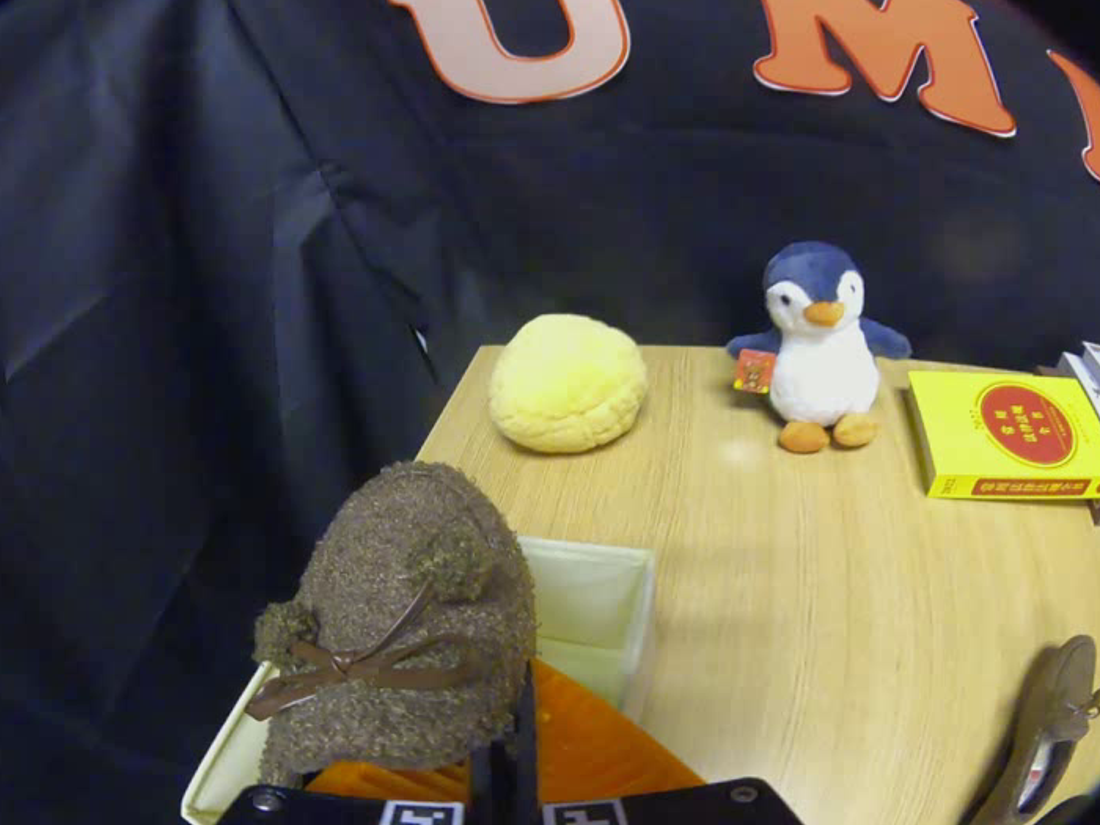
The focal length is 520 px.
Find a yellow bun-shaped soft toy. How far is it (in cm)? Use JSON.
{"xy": [572, 366], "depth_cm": 48.9}
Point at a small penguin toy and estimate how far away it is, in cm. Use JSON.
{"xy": [830, 343], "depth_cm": 42.4}
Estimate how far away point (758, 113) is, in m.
0.427
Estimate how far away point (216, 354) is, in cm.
67.2
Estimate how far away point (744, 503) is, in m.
0.462
